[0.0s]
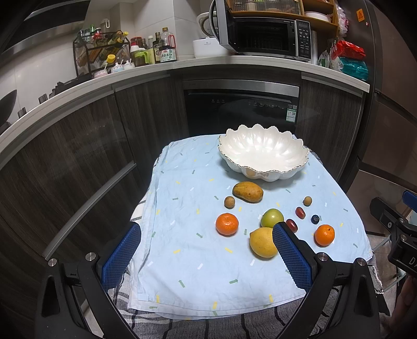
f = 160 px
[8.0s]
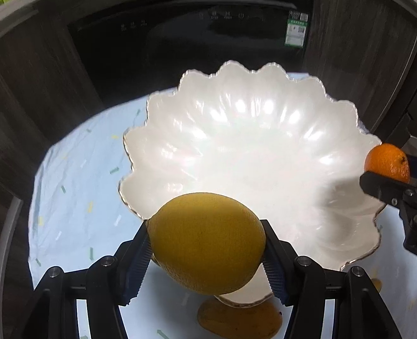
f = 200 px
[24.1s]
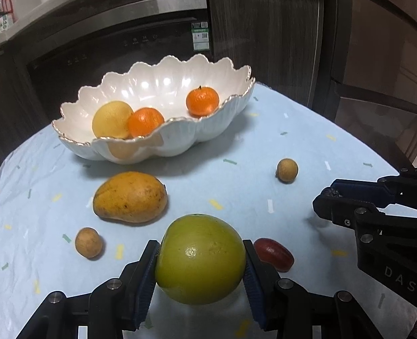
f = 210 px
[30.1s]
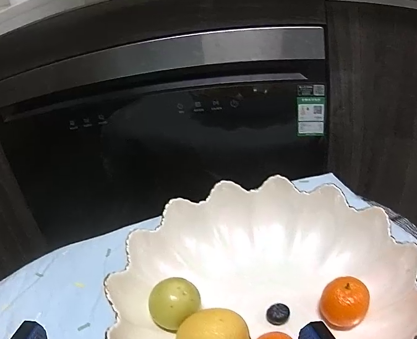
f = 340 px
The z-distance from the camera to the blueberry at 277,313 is 286 mm.
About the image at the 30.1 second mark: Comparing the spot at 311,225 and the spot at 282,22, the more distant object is the spot at 282,22.
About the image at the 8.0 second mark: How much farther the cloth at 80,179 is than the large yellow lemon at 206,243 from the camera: 162 mm.
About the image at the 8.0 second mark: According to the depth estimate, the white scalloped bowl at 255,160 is 236 mm from the camera.
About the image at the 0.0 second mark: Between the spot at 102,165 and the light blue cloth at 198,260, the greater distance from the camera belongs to the spot at 102,165.
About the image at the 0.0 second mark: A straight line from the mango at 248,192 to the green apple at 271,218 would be 94 mm long.
